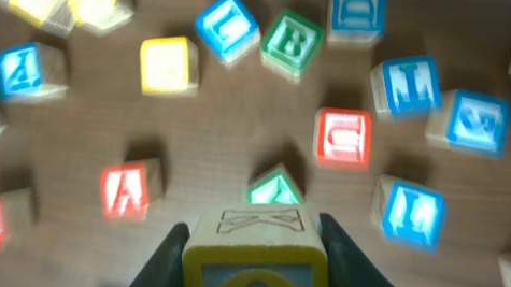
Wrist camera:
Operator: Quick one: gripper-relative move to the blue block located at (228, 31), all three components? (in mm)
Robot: 10 millimetres to the left, 31 millimetres up and 148 millimetres forward from the fingertips.
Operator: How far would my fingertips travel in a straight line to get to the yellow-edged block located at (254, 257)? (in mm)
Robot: Estimated at 26 millimetres.
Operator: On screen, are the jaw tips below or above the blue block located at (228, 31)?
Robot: The jaw tips appear below the blue block located at (228, 31) in the picture.
